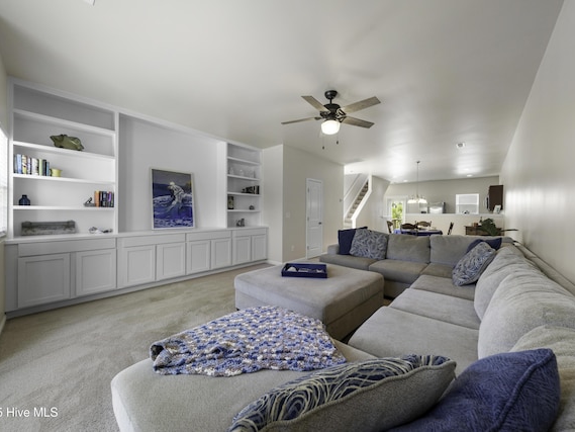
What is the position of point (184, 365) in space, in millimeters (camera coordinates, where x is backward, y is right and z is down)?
(-1090, -464, 676)

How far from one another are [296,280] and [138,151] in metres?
3.42

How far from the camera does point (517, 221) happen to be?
147 inches

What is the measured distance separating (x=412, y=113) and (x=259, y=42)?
2601 mm

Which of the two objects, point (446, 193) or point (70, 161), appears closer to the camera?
point (70, 161)

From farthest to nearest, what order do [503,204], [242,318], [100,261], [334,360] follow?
[503,204]
[100,261]
[242,318]
[334,360]

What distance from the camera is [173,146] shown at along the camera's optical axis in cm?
436

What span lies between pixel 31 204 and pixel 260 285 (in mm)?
3118

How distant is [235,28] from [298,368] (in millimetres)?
2485

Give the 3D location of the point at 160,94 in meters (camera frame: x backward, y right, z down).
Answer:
(-3.12, -1.64, -1.56)

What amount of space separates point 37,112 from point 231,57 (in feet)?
9.14

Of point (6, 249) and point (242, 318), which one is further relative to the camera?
point (6, 249)

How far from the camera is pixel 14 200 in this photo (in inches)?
115

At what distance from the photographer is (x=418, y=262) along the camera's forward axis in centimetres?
346

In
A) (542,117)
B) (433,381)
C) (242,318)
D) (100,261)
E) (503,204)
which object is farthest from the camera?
(503,204)

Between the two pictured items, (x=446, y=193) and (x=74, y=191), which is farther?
(x=446, y=193)

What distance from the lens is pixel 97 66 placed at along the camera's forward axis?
253cm

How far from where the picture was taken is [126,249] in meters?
3.42

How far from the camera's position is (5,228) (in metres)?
2.76

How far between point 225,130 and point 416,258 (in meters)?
3.85

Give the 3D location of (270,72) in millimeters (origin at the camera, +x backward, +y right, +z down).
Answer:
(-2594, -181, -1546)

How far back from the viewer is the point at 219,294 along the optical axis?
3.42 metres

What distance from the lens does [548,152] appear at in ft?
6.74
